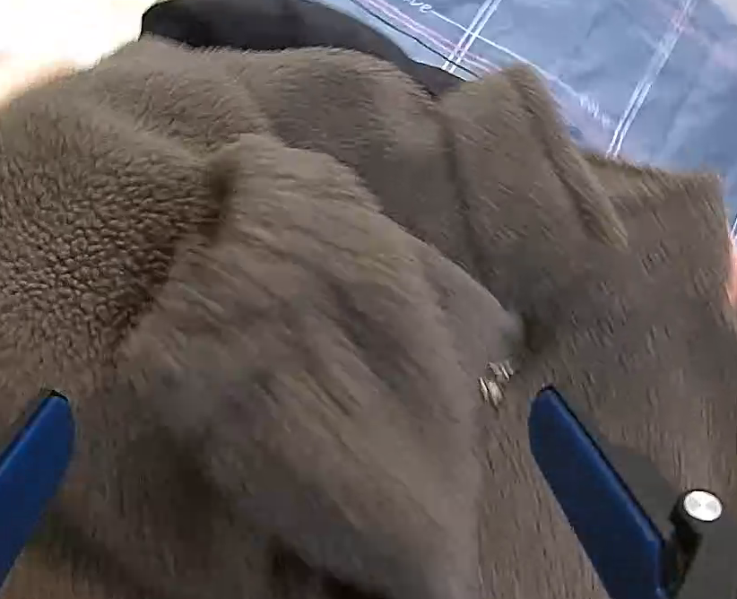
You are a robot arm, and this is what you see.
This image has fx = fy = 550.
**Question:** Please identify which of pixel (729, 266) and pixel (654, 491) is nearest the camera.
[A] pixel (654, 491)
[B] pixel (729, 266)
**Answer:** [A] pixel (654, 491)

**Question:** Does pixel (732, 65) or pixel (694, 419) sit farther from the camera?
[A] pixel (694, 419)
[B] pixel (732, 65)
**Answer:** [B] pixel (732, 65)

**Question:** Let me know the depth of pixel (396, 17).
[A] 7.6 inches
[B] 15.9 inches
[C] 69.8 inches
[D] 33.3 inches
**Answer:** [D] 33.3 inches

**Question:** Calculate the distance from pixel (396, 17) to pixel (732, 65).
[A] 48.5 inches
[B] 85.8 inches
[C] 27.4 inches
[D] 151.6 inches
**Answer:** [C] 27.4 inches

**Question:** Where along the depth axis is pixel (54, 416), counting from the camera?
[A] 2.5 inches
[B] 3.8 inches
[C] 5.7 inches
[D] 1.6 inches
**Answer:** [B] 3.8 inches

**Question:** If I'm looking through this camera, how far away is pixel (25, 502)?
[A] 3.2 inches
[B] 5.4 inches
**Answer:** [A] 3.2 inches

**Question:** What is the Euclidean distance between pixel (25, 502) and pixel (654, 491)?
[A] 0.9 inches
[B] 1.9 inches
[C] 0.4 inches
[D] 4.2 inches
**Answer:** [D] 4.2 inches

